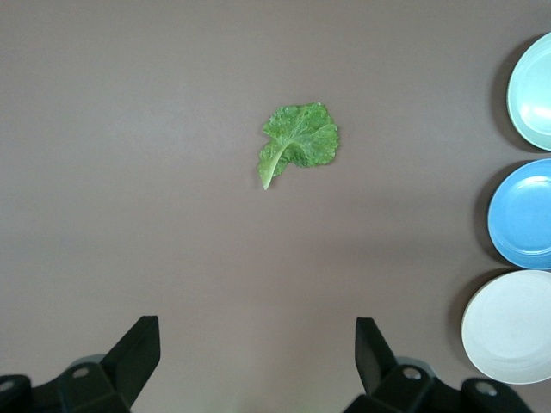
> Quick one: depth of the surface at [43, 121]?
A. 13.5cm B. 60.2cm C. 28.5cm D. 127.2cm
B
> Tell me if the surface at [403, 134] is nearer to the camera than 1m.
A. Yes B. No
A
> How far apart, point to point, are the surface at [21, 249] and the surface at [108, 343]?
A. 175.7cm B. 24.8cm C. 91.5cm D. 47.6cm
B
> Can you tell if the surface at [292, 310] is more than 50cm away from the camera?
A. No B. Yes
B
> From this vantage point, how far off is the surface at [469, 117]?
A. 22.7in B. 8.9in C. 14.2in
A
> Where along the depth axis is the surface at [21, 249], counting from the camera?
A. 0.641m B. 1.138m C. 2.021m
A
